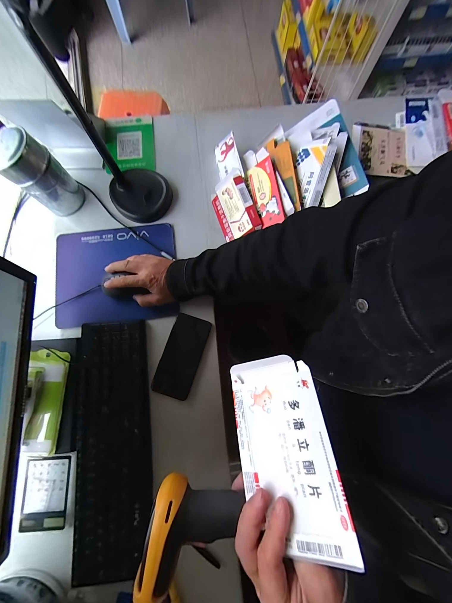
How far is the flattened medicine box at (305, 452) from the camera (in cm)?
22.8
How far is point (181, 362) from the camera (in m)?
0.45
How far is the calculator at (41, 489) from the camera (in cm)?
40.2
